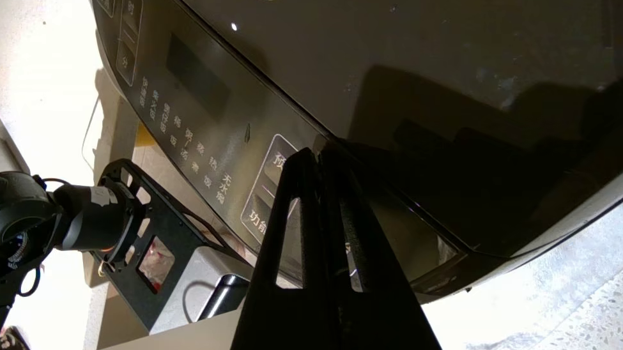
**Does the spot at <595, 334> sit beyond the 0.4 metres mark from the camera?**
Nope.

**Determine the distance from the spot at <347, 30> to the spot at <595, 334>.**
0.268 metres.

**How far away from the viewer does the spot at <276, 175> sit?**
0.139 metres.

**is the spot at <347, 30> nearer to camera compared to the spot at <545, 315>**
Yep.

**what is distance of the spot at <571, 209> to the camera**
0.090 metres.

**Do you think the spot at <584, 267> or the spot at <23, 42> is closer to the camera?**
The spot at <584, 267>.

